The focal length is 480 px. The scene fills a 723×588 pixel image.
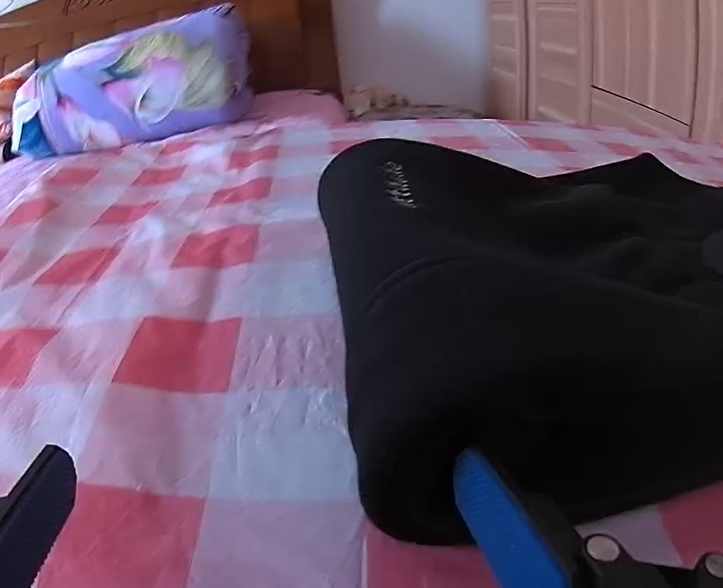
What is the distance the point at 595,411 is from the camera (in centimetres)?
11.5

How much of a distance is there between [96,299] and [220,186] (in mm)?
200

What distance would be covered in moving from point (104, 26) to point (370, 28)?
1.033 metres

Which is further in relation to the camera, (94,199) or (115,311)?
(94,199)

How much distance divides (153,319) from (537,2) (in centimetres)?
155.7

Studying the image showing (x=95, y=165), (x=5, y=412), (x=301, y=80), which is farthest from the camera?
(x=301, y=80)

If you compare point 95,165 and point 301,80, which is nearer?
point 95,165

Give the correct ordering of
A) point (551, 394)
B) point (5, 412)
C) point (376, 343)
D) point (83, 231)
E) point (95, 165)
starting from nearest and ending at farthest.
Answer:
point (551, 394) → point (376, 343) → point (5, 412) → point (83, 231) → point (95, 165)

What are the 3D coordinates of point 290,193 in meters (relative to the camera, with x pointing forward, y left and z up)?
(0.396, 0.058, 0.085)

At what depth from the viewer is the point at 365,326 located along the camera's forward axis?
0.462ft

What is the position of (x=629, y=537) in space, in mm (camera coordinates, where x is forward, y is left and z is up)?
(134, -99, -81)

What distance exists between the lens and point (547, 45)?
4.206 ft

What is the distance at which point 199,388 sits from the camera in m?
0.200

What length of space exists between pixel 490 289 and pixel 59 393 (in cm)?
19.4

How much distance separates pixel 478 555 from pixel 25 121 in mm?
1430

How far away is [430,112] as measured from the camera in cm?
172.6

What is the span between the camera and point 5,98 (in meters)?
1.112

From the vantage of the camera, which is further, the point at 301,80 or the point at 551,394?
the point at 301,80

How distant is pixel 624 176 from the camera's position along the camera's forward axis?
0.342 metres

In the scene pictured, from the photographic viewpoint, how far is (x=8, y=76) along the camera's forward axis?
51.34 inches

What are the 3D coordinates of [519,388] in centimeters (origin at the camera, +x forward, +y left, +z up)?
(10.9, -3.8, -2.1)

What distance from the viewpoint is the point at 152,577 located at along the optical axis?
0.123 m

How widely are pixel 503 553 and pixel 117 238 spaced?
356mm
